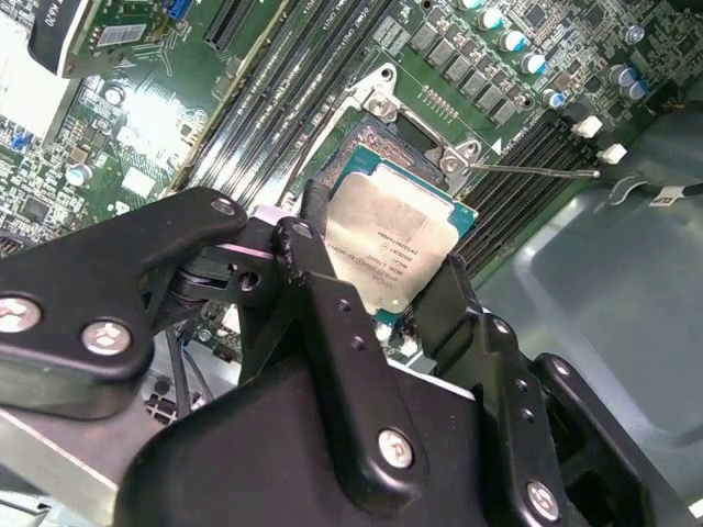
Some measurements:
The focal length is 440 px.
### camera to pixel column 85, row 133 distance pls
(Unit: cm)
Approx. 20.4 cm

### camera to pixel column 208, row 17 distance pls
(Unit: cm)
Approx. 18.4 cm

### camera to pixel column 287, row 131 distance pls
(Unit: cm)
Approx. 20.8 cm

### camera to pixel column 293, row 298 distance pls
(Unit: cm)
Approx. 9.1 cm

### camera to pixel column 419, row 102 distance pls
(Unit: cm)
Approx. 20.5 cm

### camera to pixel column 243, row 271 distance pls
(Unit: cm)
Approx. 10.4 cm

